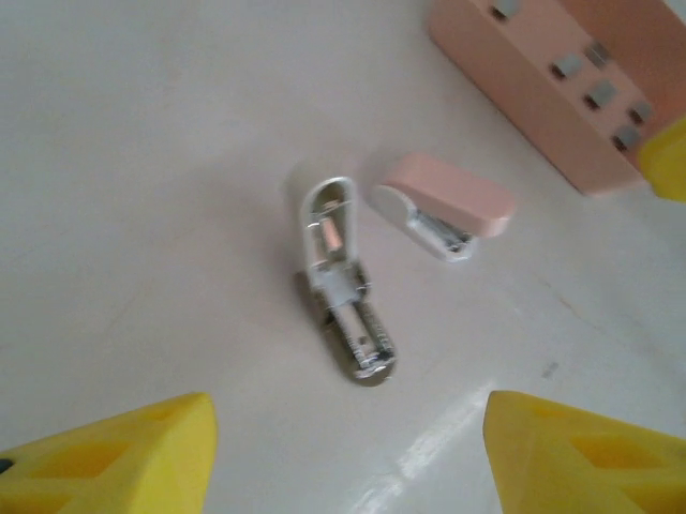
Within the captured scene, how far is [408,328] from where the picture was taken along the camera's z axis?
0.221 meters

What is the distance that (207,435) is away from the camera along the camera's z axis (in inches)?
3.53

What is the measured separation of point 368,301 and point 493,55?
0.161 meters

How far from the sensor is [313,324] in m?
0.207

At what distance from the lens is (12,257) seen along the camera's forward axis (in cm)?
17.8

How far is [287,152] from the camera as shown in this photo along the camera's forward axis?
0.738 ft

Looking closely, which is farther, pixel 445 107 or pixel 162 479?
pixel 445 107

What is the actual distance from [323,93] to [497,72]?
0.106 meters

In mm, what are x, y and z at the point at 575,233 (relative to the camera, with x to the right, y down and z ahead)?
(148, -14, 269)

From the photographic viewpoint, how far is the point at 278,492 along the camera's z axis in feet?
0.609

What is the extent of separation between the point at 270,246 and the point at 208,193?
0.132ft

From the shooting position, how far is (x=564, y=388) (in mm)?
240

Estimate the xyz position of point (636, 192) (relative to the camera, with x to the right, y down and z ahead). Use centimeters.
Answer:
(20.5, -4.5, 29.3)

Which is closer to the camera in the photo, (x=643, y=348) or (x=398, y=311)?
(x=398, y=311)

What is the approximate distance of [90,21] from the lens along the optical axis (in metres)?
0.211

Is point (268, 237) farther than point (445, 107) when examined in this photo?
No

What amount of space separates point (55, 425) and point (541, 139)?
29.7 cm

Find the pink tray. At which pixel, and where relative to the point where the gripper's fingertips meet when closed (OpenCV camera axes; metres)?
[536, 96], offset (0.111, -0.128, 0.151)
